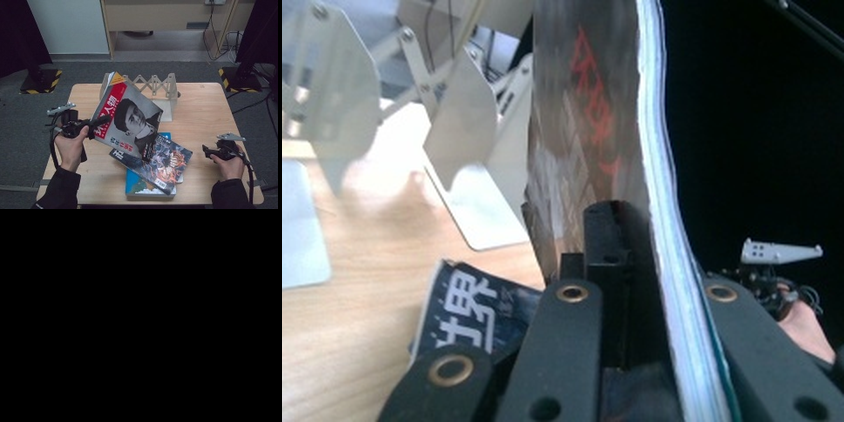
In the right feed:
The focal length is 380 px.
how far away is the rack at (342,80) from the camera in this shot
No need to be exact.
31 cm

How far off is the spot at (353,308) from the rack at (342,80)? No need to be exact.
18 cm

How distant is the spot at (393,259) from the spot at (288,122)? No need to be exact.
15 cm

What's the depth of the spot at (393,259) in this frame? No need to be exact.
36 cm

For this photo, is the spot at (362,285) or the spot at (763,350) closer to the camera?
the spot at (763,350)

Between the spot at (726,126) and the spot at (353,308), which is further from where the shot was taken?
the spot at (726,126)

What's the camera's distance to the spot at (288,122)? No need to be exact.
34 cm

